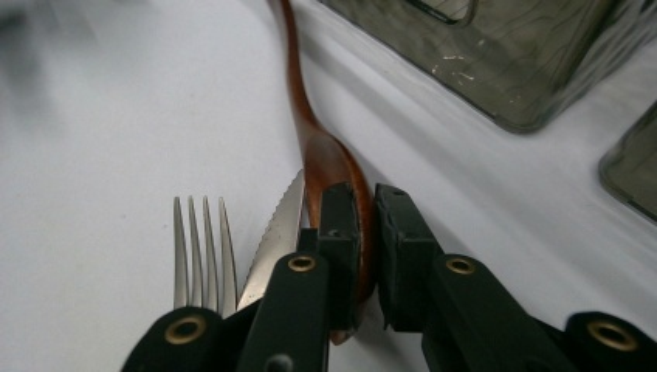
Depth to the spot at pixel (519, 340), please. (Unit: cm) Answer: 4.9 centimeters
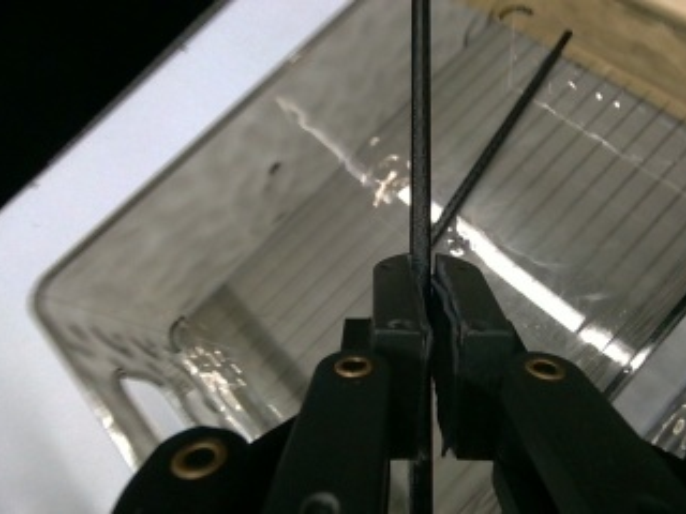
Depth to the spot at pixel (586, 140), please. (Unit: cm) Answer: 21.2 centimeters
